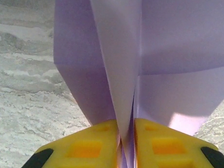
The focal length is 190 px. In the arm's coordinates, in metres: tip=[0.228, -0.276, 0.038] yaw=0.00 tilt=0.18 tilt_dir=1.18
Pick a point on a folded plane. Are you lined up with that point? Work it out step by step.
Folded plane: pixel (159, 27)
Spot straight below the gripper: (125, 128)
Error right in the image ≈ 0.018 m
Error up in the image ≈ 0.047 m
Image right, in the arm's axes = (cos(yaw), sin(yaw)) = (cos(0.00), sin(0.00)) = (1.000, 0.000)
Image up, in the arm's axes = (-sin(yaw), cos(yaw)) = (0.000, 1.000)
Move = error right * image right + error up * image up = 0.018 * (1.000, 0.000) + 0.047 * (0.000, 1.000) = (0.018, 0.047) m
Target = tip + move = (0.228, -0.276) + (0.018, 0.047) = (0.246, -0.229) m
Distance to move = sqrt(0.018^2 + 0.047^2) = 0.050 m
Lined up (within 0.02 m)? 0.050 >= 0.02, so no
